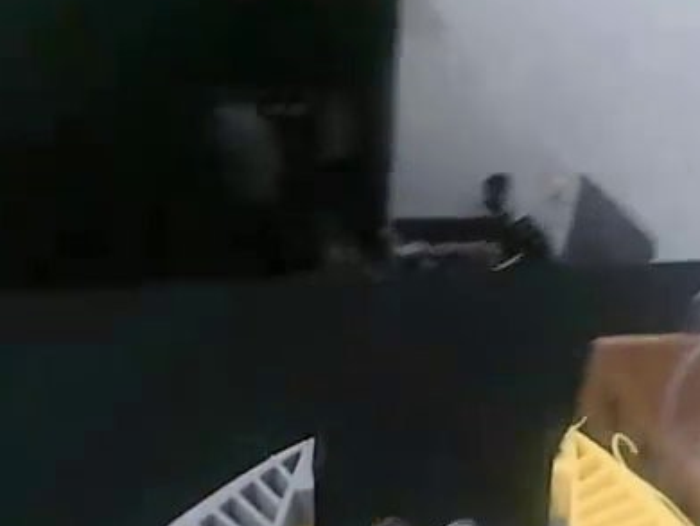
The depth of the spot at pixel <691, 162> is 1.19 m.
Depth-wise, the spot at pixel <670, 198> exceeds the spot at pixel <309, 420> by 0.84 m.
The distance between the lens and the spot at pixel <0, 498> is 0.36 m.
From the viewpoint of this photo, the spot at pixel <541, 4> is 1.52 m away.
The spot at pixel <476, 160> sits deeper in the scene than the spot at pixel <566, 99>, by 0.33 m.
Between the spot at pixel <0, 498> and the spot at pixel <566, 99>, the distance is 1.32 m.
